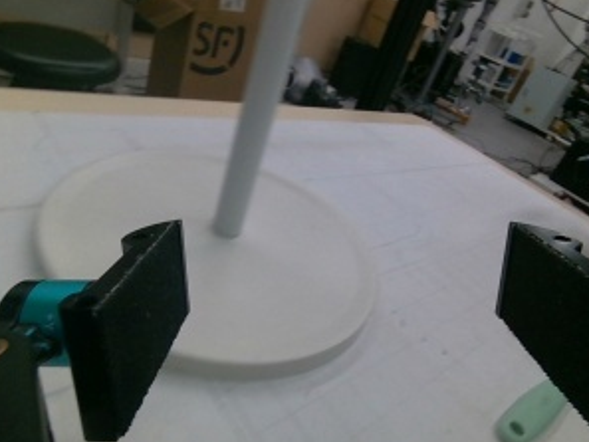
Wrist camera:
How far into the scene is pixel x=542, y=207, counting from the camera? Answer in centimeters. 58.3 cm.
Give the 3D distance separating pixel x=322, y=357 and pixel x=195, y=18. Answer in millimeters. 1572 mm.
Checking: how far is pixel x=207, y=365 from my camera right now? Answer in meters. 0.193 m.
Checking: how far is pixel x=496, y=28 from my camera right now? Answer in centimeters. 397.1 cm.
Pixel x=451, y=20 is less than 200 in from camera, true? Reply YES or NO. YES.
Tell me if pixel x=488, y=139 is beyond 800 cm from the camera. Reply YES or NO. NO.
